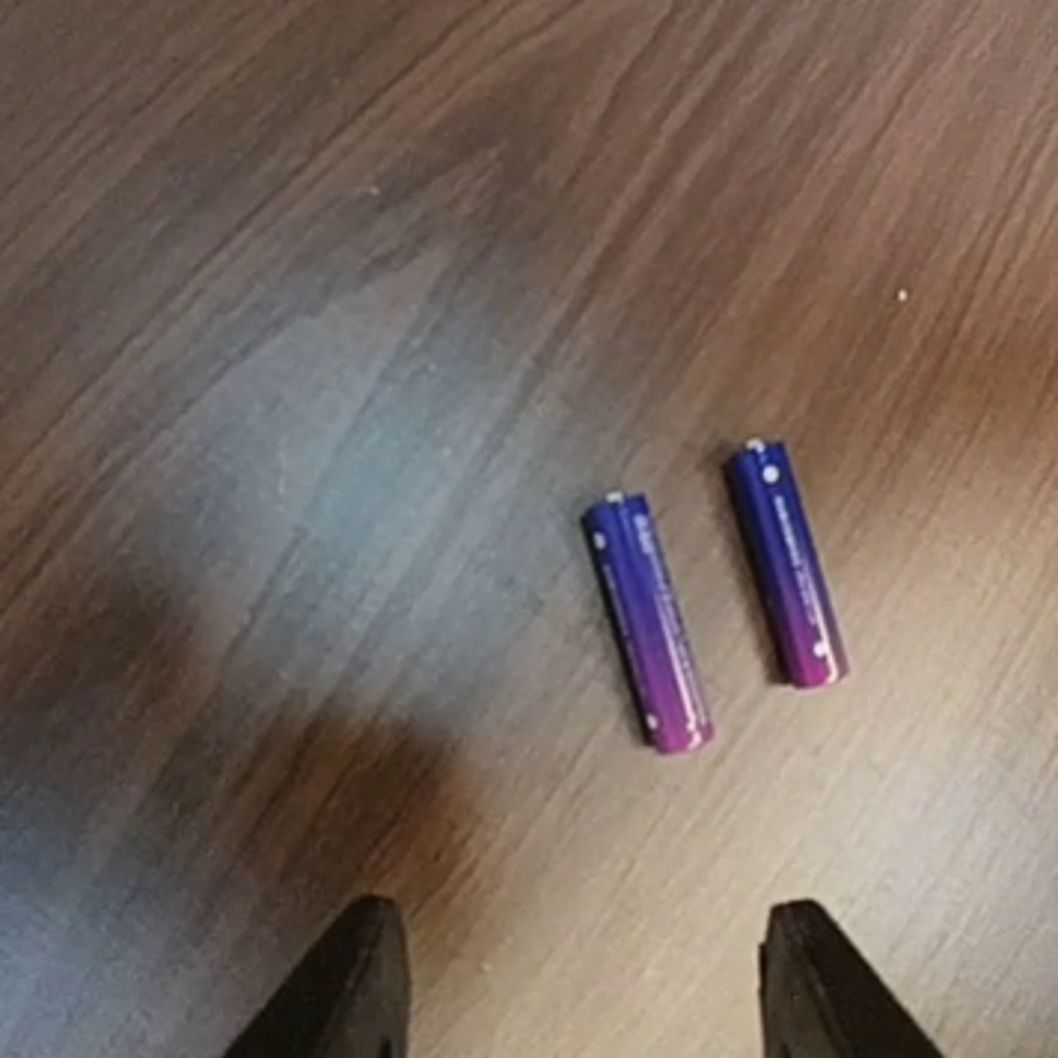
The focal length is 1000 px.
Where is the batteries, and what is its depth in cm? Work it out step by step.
Pixel: (646, 625)
Edges: (610, 494), (683, 749)
Apparent size = √((683 − 610)² + (749 − 494)²) = 265 px
True size ≈ 4.3 cm
Depth = focal length × true size ÷ apparent size = 1000 × 4.3 ÷ 265 = 16.2 cm
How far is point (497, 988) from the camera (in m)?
0.148
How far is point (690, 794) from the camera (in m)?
0.162
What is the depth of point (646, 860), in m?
0.158
